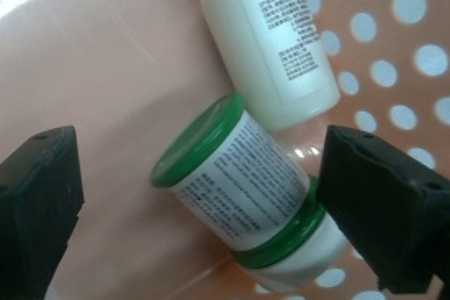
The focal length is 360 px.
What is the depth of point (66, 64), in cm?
12.1
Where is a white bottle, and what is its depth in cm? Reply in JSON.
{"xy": [272, 50], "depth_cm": 10.6}
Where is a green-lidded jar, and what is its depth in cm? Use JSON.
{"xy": [239, 189], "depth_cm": 9.9}
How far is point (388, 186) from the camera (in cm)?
7.1
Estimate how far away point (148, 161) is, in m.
0.130
